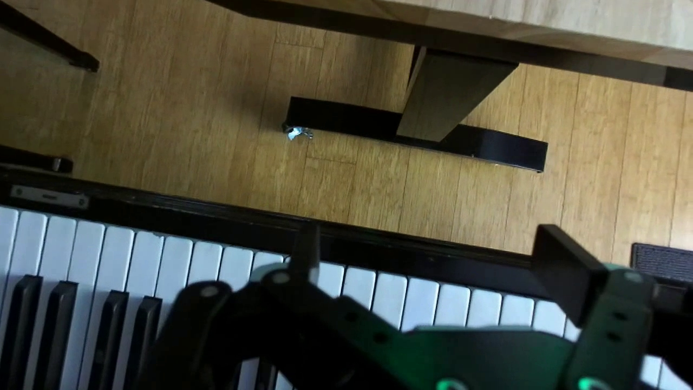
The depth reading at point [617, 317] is 91 mm.
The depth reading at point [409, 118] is 700 mm.
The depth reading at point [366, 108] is 923 mm.
